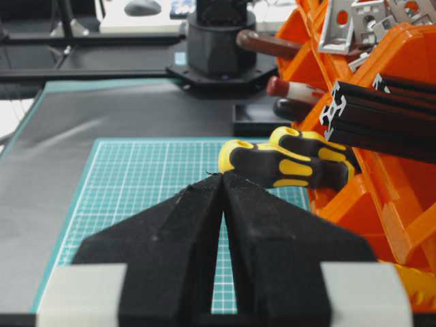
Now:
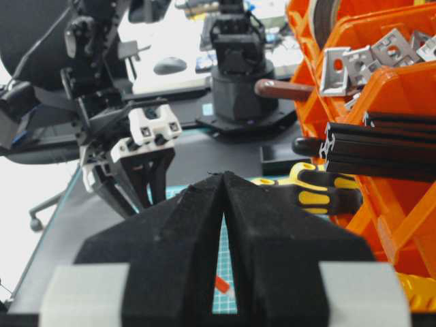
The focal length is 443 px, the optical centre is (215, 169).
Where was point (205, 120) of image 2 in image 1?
[176, 70]
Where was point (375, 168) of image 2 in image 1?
[388, 143]
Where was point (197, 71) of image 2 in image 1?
[171, 16]
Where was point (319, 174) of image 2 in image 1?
[303, 142]
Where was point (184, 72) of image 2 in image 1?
[157, 16]
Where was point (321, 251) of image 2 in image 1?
on the gripper
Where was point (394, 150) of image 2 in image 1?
[414, 124]
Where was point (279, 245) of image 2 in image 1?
on the gripper
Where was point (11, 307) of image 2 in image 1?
out of view
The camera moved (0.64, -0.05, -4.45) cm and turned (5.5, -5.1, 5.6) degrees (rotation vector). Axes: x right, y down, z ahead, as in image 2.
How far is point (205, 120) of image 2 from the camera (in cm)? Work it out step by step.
In image 1: (176, 70)
Lens distortion: small
Without the rotation = (176, 70) rotated by (-5.5, 5.1, -5.6) degrees = (209, 116)
Parallax in x = 209 - 205 = 4 px, too small to triangulate
Estimated depth ~ 72.5 cm
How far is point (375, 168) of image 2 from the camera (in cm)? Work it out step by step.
In image 1: (388, 143)
Lens distortion: small
Without the rotation = (388, 143) rotated by (-5.5, 5.1, -5.6) degrees = (433, 166)
Parallax in x = 433 - 375 = 58 px
Pixels from centre = 433 - 215 = 218 px
Depth = (focal length * move right - pixels from centre * move ahead) / parallax = (443 * 0.64 - 218 * (-4.45)) / 58 = (283.52 - (-970.1)) / 58 = 1253.62 / 58 = 21.6 cm
